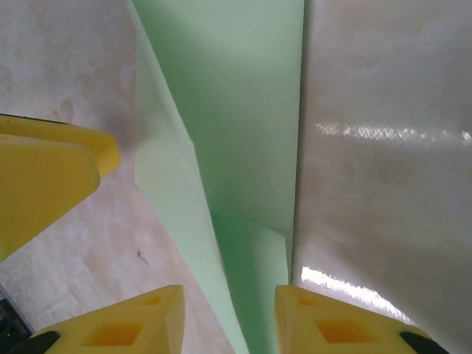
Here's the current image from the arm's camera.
the paper at (218, 158) distance (gripper tips): 2.4in
